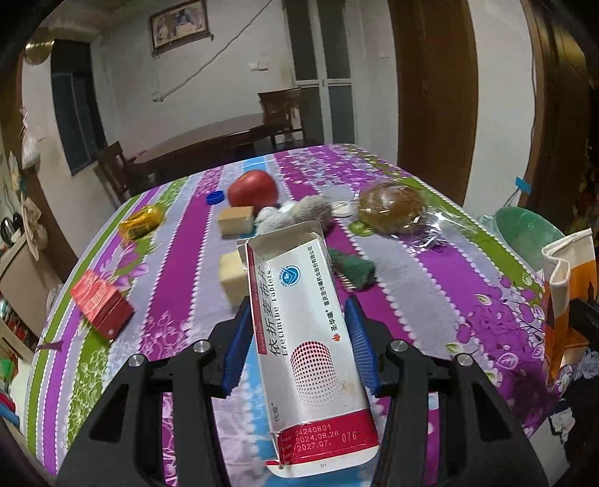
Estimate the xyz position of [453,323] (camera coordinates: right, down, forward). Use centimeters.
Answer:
(13.9, 6.9, 17.1)

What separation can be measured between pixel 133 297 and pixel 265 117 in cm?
170.5

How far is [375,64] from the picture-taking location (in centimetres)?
175.9

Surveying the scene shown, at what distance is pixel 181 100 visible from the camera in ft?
5.685

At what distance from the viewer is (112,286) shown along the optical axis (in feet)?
0.681

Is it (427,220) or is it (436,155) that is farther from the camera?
(436,155)

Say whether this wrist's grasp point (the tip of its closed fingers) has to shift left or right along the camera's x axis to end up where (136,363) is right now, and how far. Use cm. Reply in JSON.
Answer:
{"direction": "left", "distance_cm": 5.9}

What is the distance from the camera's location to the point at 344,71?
1.979m

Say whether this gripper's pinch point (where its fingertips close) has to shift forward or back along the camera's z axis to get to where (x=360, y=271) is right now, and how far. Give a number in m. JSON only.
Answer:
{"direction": "forward", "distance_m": 0.086}

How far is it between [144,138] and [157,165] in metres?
1.266

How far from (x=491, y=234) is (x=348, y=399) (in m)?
0.322

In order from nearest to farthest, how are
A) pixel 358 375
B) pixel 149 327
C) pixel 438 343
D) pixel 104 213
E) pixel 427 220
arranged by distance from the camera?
pixel 358 375 < pixel 438 343 < pixel 149 327 < pixel 427 220 < pixel 104 213

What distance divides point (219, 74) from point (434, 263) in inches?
96.70

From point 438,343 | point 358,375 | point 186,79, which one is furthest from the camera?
point 186,79

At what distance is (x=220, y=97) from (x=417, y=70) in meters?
1.918

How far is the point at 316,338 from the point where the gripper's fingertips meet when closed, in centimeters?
2.5

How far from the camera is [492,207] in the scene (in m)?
1.099

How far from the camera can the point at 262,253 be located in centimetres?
15.1

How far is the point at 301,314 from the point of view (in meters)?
0.120

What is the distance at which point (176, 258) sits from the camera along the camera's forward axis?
306 mm

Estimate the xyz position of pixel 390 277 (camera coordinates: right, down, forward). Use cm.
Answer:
(9.4, 3.0, 23.0)

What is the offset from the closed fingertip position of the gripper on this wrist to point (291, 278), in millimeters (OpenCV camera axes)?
(-6, -17, 6)

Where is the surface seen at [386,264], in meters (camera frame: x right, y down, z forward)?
(0.095, 0.018, 0.244)

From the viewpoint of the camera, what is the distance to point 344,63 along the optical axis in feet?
6.295

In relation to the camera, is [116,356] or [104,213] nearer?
[116,356]

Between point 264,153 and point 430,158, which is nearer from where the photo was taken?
point 430,158

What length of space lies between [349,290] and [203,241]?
0.230 m
